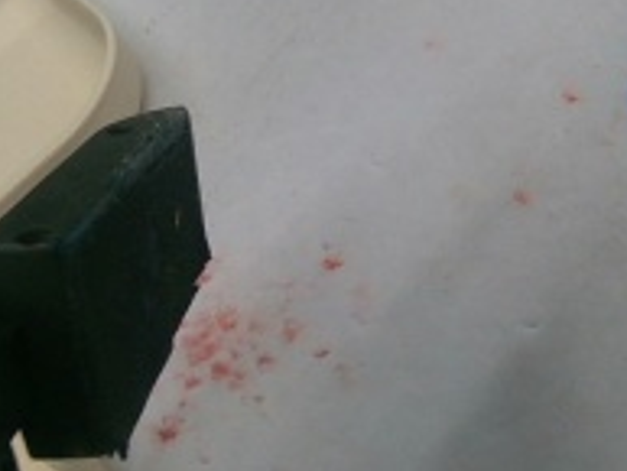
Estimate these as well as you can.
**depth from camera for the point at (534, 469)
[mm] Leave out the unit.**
132

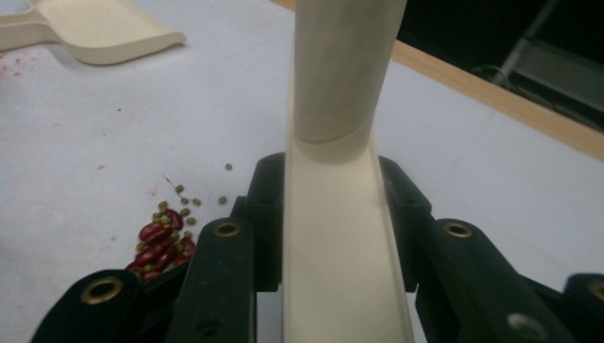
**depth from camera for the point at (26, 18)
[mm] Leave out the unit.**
293

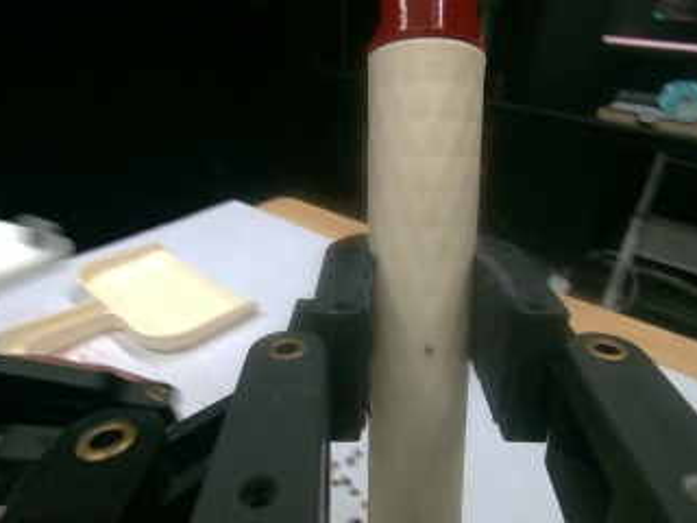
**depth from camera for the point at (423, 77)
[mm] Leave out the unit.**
84

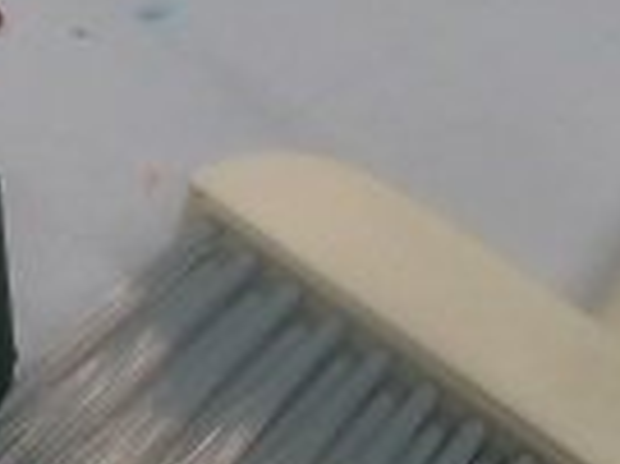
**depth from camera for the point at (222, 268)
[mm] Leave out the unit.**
190

